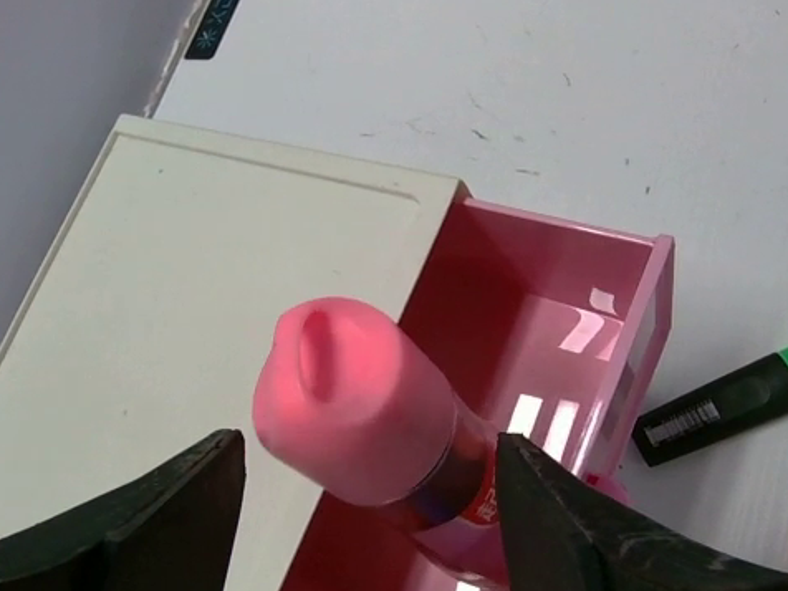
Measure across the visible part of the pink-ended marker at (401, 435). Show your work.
Real size ≈ 3.6 cm
Endpoints: (356, 504), (441, 375)
Size in pixels = √((441 − 356)² + (504 − 375)²) = 154 px
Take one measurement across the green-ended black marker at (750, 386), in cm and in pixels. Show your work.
Real size ≈ 2.6 cm
Endpoints: (743, 368), (765, 421)
Size in pixels = √((765 − 743)² + (421 − 368)²) = 57 px
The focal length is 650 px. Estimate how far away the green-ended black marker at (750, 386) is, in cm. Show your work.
Distance = focal length × real size / size in pixels = 650 × 2.6 / 57 = 29.6 cm
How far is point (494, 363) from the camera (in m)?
0.263
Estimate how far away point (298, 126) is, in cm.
46.3
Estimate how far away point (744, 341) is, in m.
0.309
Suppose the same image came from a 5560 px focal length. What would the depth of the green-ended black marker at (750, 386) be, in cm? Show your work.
Distance = focal length × real size / size in pixels = 5560 × 2.6 / 57 = 253.6 cm
